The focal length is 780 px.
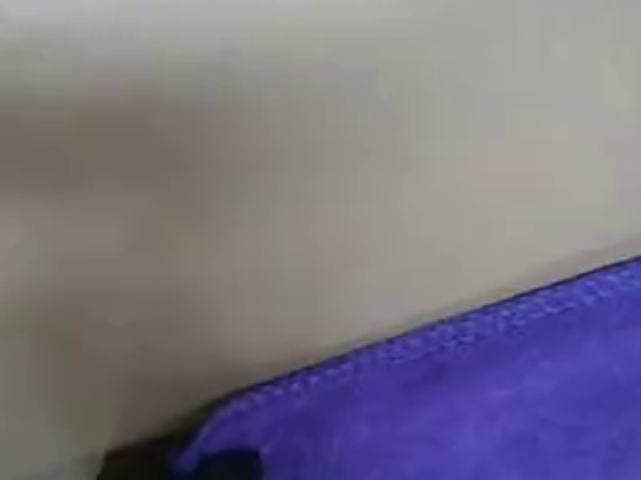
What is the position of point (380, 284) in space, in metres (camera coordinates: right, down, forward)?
(0.013, 0.010, 0.171)

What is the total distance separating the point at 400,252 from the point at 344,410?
38 millimetres

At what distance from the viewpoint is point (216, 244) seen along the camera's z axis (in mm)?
159

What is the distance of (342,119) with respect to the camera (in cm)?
15.9

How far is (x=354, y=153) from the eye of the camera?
16.2 cm

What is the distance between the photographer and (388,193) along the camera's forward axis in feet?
0.546

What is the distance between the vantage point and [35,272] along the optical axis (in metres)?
0.150

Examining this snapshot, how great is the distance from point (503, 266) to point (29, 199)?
0.103 meters

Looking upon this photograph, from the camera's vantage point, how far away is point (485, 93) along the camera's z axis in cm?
16.6

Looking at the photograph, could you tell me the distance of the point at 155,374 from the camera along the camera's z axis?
0.163m

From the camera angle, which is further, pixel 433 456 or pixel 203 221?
pixel 433 456

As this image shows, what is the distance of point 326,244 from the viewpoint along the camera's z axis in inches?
6.52

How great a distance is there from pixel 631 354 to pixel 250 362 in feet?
0.297

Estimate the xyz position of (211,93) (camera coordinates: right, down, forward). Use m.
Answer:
(-0.021, -0.029, 0.151)

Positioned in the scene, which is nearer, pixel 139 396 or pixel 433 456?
pixel 139 396

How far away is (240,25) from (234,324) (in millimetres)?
61

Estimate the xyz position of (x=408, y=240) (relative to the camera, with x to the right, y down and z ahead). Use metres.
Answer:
(0.019, 0.000, 0.171)

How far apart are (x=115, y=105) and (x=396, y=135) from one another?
58 mm

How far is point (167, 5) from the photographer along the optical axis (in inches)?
5.66

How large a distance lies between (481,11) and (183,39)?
0.061m

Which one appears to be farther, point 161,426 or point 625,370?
point 625,370
